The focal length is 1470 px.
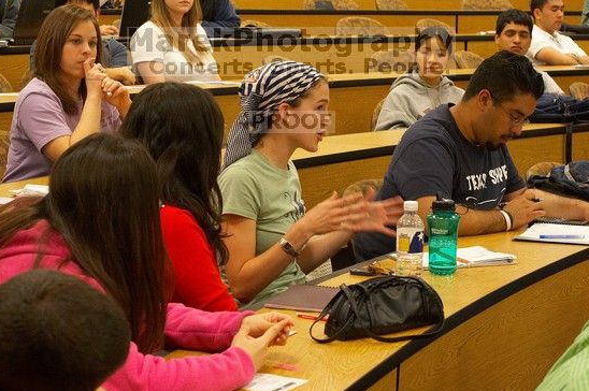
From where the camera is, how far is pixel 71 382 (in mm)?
1600

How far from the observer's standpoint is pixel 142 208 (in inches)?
99.4

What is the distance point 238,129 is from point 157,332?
1476 mm

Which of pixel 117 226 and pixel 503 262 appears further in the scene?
pixel 503 262

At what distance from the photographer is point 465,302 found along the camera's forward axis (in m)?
3.42

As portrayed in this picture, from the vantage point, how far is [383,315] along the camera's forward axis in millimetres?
3040

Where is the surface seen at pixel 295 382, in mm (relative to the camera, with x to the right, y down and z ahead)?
(1, 340, 2661)

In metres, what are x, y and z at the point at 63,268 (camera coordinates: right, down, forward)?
(-0.39, 0.12, 2.46)

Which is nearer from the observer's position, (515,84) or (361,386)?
(361,386)

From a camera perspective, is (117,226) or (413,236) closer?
(117,226)

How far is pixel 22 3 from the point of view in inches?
305

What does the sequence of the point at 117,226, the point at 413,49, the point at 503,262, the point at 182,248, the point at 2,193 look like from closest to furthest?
the point at 117,226 → the point at 182,248 → the point at 503,262 → the point at 2,193 → the point at 413,49

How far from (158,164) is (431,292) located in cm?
69

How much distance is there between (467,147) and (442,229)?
0.92m

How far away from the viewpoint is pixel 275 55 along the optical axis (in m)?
9.05

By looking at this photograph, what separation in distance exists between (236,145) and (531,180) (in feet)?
5.01

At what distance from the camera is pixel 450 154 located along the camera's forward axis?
4522 mm

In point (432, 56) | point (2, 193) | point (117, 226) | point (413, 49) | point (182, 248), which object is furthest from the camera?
point (413, 49)

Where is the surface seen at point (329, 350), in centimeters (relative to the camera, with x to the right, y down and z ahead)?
(7, 31, 292)

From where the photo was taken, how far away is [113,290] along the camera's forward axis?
249 cm

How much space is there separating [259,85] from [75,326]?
256cm

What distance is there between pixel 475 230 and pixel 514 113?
0.41 m

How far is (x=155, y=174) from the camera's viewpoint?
2581 millimetres
